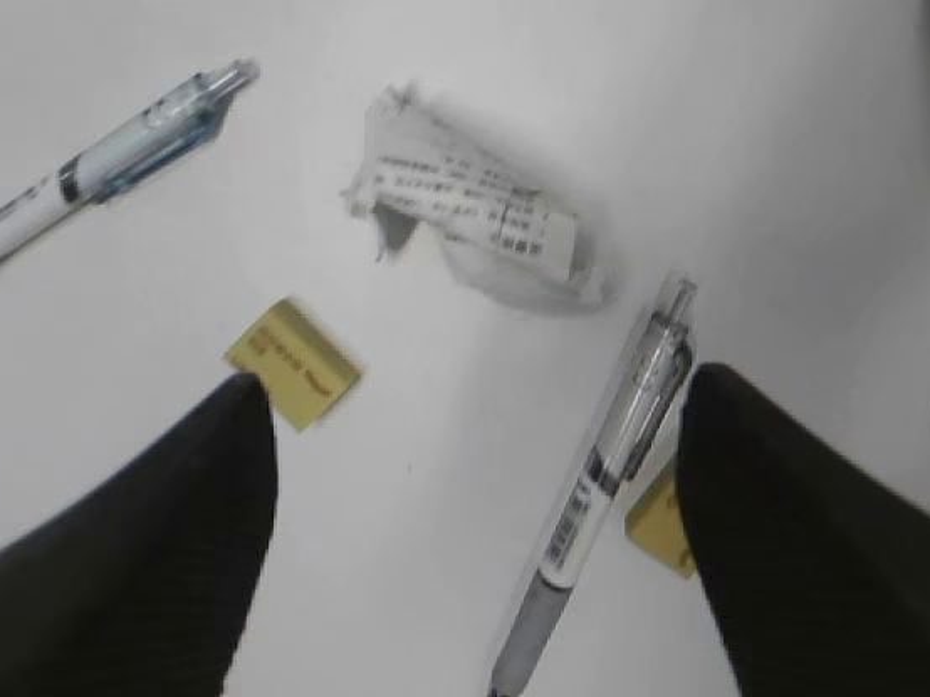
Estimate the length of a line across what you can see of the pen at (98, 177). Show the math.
Real span: about 1.5 cm
Opposite edges: (82, 152), (112, 197)
Span in the image = sqrt((112 - 82)^2 + (197 - 152)^2) = 54 px
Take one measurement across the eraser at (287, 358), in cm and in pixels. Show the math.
Real span: about 3.1 cm
Opposite edges: (254, 324), (331, 403)
Span in the image = sqrt((331 - 254)^2 + (403 - 324)^2) = 110 px
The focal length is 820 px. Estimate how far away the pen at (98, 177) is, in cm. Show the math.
Depth = focal length * real span / span in the image = 820 * 1.5 / 54 = 22.8 cm
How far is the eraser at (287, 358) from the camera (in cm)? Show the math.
Depth = focal length * real span / span in the image = 820 * 3.1 / 110 = 23.1 cm
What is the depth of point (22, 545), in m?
0.08
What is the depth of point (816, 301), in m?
0.22
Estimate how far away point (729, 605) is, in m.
0.10
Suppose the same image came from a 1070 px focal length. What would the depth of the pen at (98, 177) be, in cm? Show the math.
Depth = focal length * real span / span in the image = 1070 * 1.5 / 54 = 29.7 cm
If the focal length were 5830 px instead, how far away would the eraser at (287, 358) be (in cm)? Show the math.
Depth = focal length * real span / span in the image = 5830 * 3.1 / 110 = 164.3 cm
